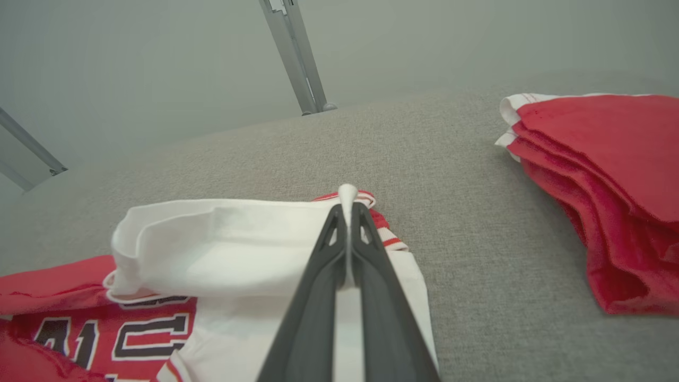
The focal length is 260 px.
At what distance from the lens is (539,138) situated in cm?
16.7

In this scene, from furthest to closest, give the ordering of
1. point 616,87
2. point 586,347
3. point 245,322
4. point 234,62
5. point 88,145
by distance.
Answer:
point 88,145 → point 234,62 → point 616,87 → point 245,322 → point 586,347

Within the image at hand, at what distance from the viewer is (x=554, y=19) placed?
50.4 cm

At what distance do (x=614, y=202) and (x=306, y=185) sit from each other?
0.204 metres

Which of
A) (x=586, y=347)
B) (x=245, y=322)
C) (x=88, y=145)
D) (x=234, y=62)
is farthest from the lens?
(x=88, y=145)

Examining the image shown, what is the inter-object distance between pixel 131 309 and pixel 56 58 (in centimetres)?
84.9

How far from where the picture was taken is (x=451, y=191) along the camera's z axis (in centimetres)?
20.0

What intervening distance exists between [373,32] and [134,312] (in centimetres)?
61.6

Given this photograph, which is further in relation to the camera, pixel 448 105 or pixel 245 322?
pixel 448 105

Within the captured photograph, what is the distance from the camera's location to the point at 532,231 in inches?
6.39

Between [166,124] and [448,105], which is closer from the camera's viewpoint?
[448,105]

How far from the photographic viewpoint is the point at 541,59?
1.840 feet

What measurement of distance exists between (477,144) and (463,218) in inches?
3.49

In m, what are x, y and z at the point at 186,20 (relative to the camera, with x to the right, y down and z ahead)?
(-0.337, -0.374, 0.570)

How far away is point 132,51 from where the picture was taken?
0.624 m

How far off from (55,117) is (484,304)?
1203 millimetres

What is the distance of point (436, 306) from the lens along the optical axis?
0.145 meters

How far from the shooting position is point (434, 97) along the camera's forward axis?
1.077 feet

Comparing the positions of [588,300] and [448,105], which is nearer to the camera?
[588,300]

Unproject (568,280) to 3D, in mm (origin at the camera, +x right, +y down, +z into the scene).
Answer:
(125, 50, 138)

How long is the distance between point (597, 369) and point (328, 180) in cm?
20.4

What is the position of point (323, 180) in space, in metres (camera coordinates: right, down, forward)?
(-0.013, -0.008, 0.244)

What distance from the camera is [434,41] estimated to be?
0.564 meters
